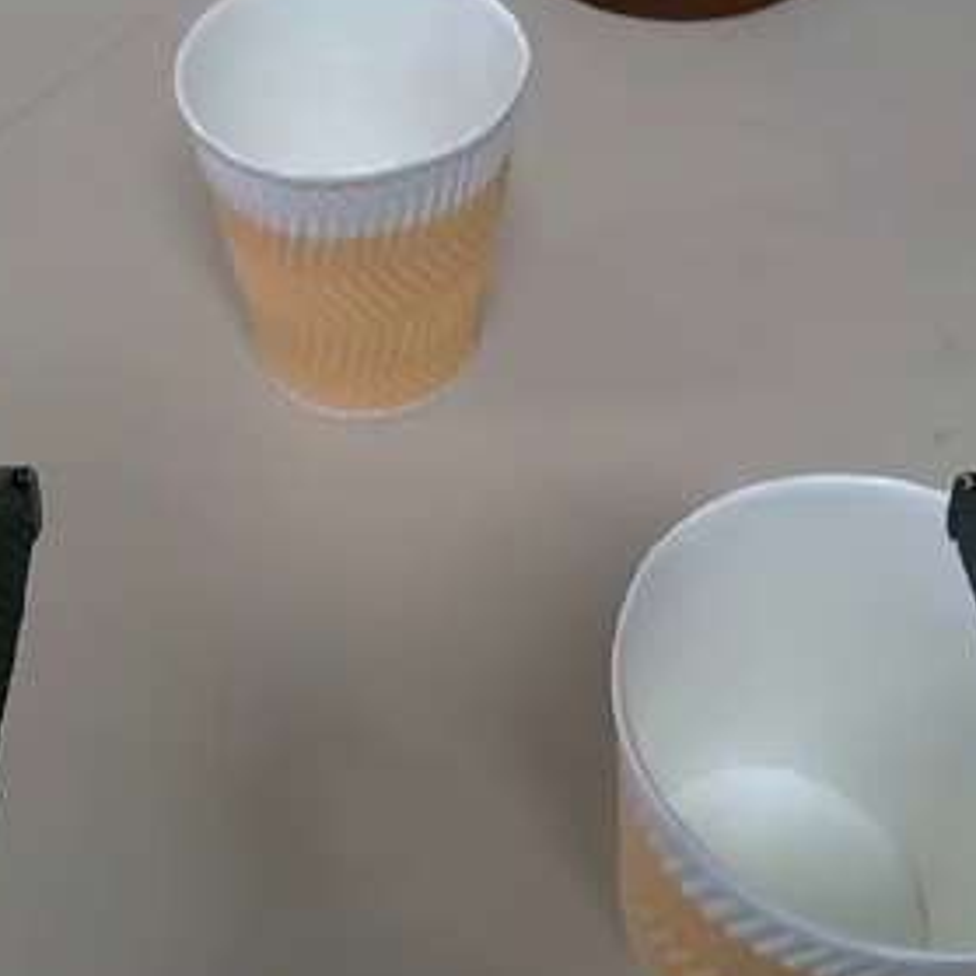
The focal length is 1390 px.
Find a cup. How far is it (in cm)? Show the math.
Position in the image: (341, 89)
Edge pixels: (202, 159), (498, 211)
Span in pixels = sqrt((498 - 202)^2 + (211 - 159)^2) = 301 px
Real span: about 6.2 cm
Depth = focal length * real span / span in pixels = 1390 * 6.2 / 301 = 28.6 cm
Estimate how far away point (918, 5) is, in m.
0.406
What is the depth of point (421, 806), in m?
0.265
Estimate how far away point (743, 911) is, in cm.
17.2
